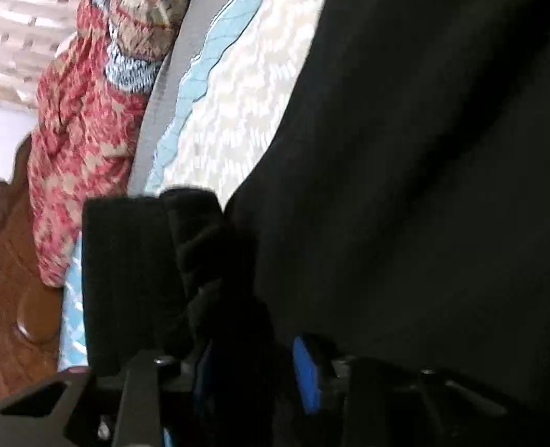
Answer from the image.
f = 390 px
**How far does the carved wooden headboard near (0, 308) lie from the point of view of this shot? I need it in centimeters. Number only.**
89.0

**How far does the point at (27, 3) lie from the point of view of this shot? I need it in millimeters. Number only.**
1000

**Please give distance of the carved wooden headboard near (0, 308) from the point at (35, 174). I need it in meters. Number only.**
0.445

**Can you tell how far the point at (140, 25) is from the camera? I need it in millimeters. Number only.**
594

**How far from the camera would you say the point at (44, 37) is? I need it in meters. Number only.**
1.131

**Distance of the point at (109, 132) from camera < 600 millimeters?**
Nope.

